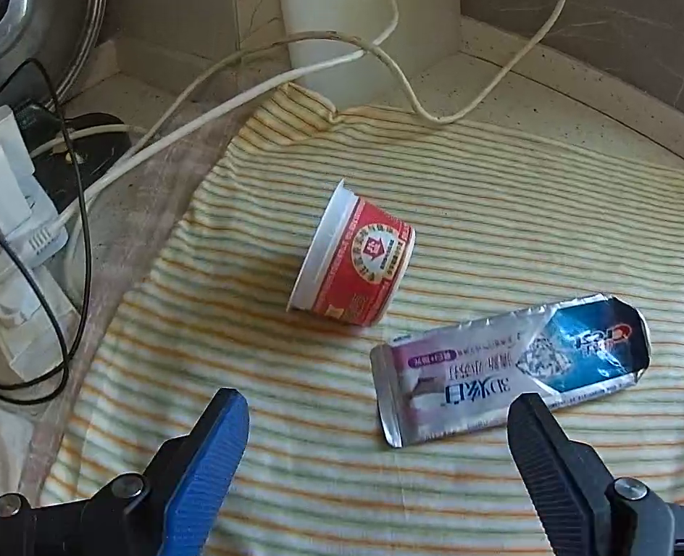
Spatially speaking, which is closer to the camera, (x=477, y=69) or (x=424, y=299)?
(x=424, y=299)

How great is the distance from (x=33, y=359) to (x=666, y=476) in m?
0.341

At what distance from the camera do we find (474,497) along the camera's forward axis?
0.563ft

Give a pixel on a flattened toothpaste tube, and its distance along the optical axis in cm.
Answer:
(514, 380), 19.5 cm

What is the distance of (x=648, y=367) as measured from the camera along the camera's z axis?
209mm

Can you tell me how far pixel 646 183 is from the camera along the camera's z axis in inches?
12.56

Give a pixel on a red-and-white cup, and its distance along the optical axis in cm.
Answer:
[355,265], 19.1 cm

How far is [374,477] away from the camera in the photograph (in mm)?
178

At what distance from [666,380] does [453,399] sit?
133 mm

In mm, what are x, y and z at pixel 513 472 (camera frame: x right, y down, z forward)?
(76, 88, 178)

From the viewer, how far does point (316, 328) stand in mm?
228

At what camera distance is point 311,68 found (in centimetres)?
25.1

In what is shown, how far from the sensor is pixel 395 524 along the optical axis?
6.51 inches

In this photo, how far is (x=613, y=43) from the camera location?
1.204 ft

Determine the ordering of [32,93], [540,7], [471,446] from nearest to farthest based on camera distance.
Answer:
[471,446]
[32,93]
[540,7]

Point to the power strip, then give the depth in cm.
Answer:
(11, 231), 20.5 cm

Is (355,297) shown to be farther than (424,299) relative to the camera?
No

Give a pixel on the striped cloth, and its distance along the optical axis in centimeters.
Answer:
[445, 550], 15.8 centimeters

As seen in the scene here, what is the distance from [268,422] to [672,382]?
22.2 centimetres

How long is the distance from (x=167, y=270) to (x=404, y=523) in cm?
18.2

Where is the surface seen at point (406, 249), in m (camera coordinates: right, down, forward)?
(0.028, -0.013, 0.197)
